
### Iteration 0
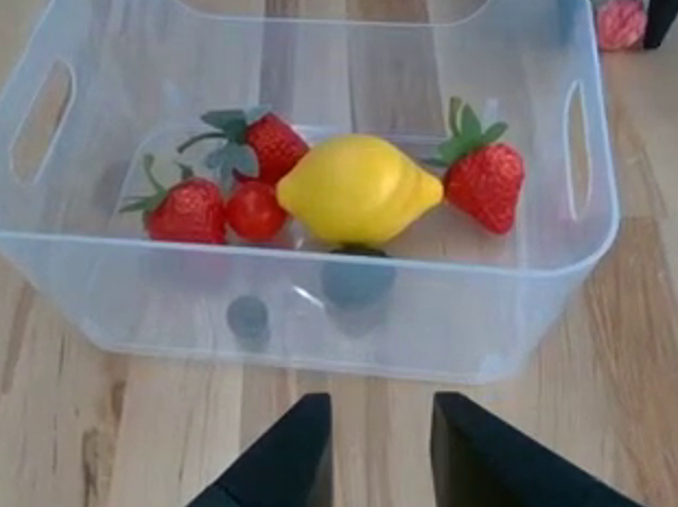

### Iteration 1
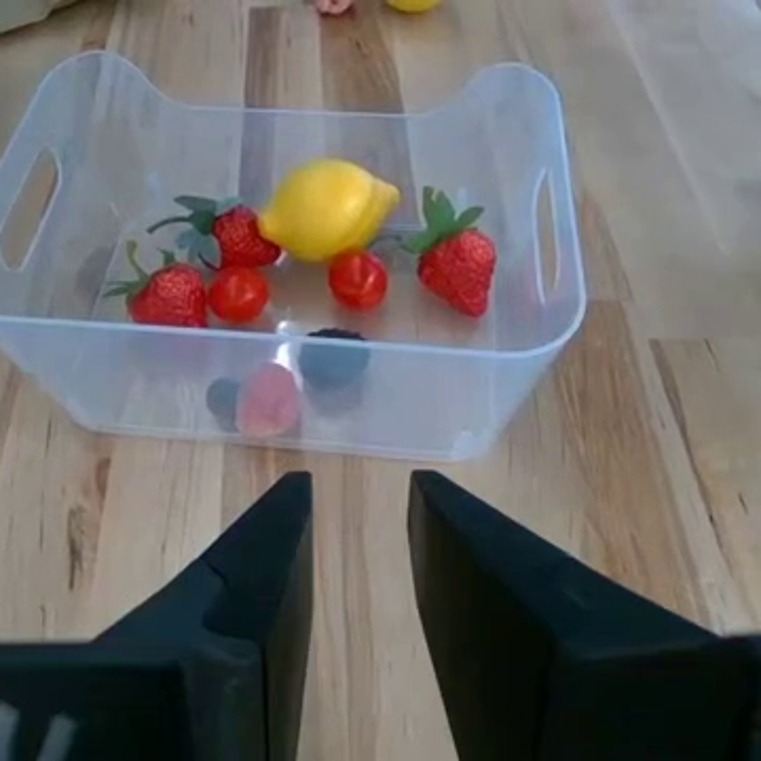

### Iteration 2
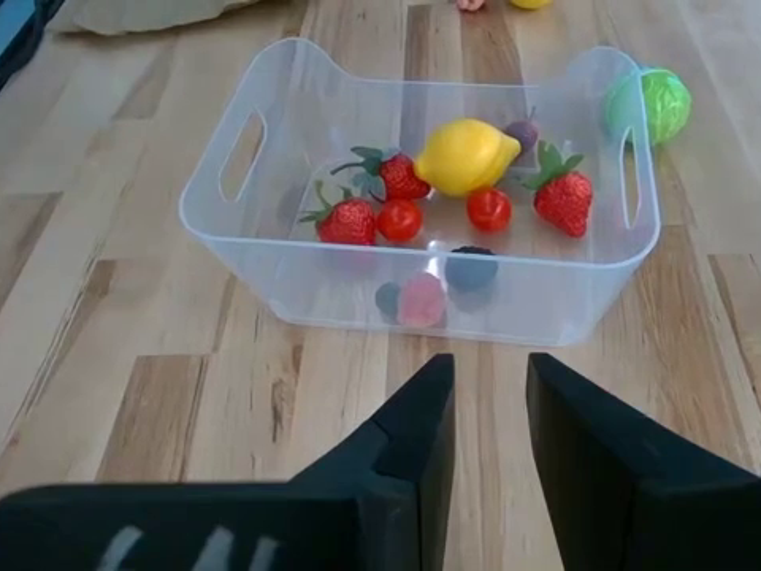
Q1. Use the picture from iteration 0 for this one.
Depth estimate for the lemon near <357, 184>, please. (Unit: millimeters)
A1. I'd estimate 267 mm.

